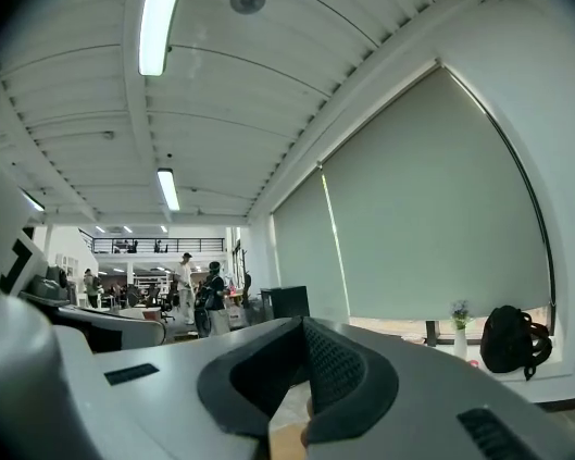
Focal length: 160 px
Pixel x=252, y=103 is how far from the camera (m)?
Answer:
1.49 meters
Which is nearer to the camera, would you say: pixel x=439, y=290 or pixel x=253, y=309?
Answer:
Pixel x=439, y=290
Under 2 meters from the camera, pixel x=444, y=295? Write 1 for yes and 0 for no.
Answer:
1
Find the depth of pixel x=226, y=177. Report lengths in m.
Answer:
2.65 meters
